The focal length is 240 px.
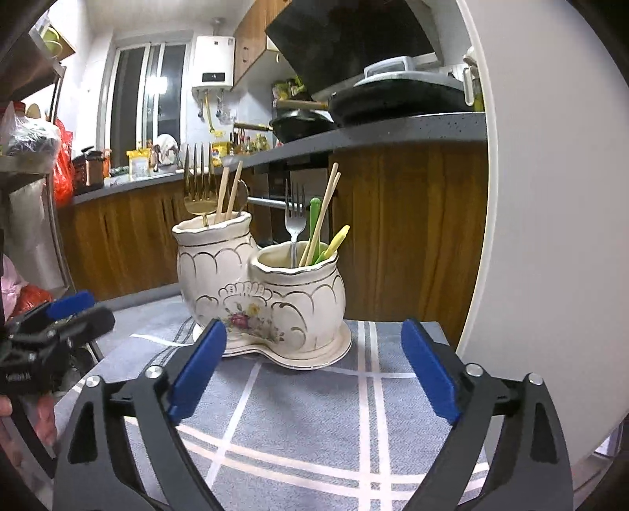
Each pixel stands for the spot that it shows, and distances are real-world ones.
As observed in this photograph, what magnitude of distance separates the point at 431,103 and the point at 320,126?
835mm

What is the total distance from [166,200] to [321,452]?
1520 mm

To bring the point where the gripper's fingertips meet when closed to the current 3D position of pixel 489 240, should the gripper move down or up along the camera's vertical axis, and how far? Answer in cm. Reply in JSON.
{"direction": "up", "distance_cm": 5.6}

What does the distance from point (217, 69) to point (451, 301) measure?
2212 mm

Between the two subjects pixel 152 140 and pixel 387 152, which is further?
pixel 152 140

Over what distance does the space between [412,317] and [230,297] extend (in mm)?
385

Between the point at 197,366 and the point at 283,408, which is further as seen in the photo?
the point at 283,408

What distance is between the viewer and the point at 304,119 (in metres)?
1.03

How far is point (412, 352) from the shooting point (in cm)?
9.9

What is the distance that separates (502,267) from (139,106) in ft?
8.16

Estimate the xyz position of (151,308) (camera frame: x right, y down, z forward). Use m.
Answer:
(-1.030, 0.324, 1.285)

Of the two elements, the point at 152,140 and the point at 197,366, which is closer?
the point at 197,366

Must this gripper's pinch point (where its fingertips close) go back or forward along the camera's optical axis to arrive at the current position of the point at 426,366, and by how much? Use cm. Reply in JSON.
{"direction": "back", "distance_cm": 4.6}

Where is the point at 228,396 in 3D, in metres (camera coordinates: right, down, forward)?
(-0.083, 0.136, 0.202)

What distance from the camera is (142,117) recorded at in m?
1.46

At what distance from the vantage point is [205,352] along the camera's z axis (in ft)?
0.30

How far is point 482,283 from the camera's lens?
22.4 cm

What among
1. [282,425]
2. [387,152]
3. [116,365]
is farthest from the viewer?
[387,152]

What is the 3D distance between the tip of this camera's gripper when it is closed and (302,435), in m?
0.12

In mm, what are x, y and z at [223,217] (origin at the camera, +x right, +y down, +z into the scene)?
(-102, -48, 265)

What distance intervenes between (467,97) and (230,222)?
0.38 meters

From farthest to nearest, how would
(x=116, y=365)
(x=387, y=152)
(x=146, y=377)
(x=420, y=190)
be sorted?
(x=387, y=152)
(x=420, y=190)
(x=116, y=365)
(x=146, y=377)

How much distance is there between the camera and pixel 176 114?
1623mm

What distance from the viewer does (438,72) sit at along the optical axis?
0.67 metres

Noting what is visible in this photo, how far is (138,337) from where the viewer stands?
10.73 inches

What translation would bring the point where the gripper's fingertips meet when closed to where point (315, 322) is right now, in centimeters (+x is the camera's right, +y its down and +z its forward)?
(0.2, 1.8, 7.4)

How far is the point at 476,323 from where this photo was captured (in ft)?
0.77
